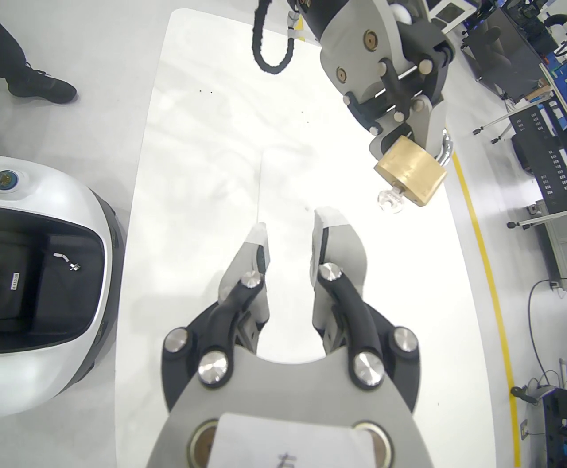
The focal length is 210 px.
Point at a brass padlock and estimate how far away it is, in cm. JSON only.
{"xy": [409, 176], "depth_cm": 14.8}
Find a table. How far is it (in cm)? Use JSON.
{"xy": [199, 177], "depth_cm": 29.3}
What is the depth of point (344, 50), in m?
0.142
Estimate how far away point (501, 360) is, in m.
1.383
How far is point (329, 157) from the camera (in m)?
0.383
